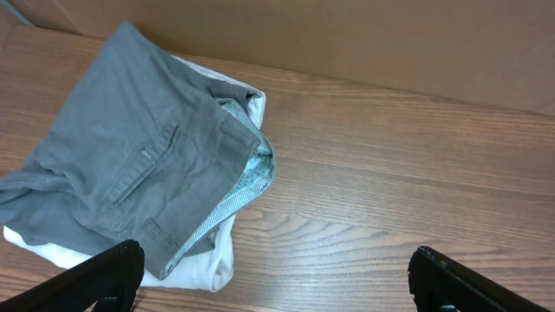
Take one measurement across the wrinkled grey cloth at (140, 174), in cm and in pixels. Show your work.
Physical span ≈ 27.2 cm
Edges: (82, 252), (214, 79)
Apparent span = √((214 − 82)² + (252 − 79)²) = 218 px
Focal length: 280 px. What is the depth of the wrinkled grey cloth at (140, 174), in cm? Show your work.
Depth = focal length × physical span / apparent span = 280 × 27.2 / 218 = 34.9 cm
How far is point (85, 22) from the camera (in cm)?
45.3
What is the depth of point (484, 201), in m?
0.446
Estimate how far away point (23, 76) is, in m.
0.454
